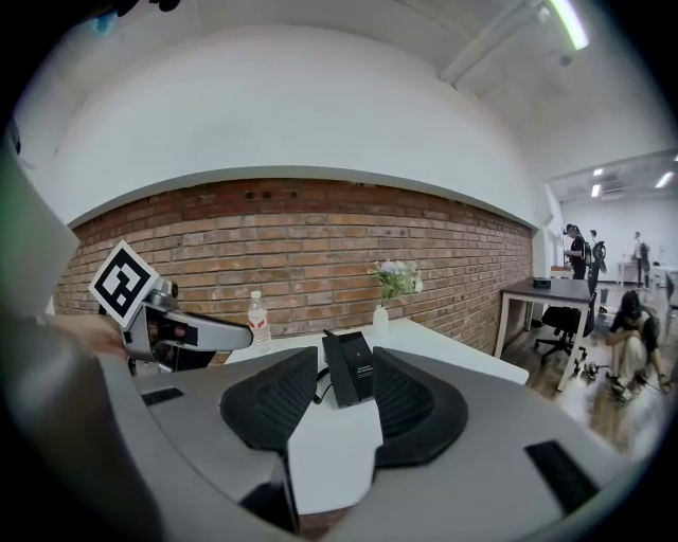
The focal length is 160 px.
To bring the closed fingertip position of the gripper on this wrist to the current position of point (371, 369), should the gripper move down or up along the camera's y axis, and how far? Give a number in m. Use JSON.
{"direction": "down", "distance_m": 0.190}

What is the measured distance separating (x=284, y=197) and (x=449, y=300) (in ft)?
3.68

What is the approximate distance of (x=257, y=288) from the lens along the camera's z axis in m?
0.63

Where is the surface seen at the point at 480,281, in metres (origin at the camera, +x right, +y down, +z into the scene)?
(1.098, 0.085, 1.017)

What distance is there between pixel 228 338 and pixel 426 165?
0.99 meters

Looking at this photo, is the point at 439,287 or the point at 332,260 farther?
the point at 439,287

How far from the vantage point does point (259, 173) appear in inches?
21.25

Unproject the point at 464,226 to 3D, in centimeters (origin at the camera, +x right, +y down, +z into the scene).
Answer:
(88.7, -31.6, 95.3)

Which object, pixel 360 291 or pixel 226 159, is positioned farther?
pixel 360 291

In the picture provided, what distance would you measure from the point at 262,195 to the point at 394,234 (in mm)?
665

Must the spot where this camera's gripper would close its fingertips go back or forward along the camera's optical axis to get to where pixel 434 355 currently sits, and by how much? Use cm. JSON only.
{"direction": "forward", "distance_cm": 33.4}

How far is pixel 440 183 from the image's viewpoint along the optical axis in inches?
27.78

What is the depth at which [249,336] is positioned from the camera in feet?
0.55

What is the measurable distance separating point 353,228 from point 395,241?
0.24 metres

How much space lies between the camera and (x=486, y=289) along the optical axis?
3.447 feet

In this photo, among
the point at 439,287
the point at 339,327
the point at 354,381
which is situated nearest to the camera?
the point at 354,381

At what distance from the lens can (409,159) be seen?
2.149 ft

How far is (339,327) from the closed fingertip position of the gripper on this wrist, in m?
0.66

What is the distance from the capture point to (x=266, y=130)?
49.0 centimetres

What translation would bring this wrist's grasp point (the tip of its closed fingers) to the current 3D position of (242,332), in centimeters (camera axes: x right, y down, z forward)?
(-10.6, 2.0, 5.5)

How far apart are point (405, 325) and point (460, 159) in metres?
1.09

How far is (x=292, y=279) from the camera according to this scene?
2.206 ft

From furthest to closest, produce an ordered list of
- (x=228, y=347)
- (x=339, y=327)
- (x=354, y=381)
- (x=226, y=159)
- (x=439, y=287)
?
(x=439, y=287)
(x=339, y=327)
(x=226, y=159)
(x=354, y=381)
(x=228, y=347)

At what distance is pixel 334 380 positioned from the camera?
323 mm

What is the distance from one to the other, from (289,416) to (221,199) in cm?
81.7

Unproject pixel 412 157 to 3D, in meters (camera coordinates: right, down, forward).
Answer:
(0.361, -0.563, 0.660)

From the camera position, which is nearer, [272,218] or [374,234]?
[272,218]
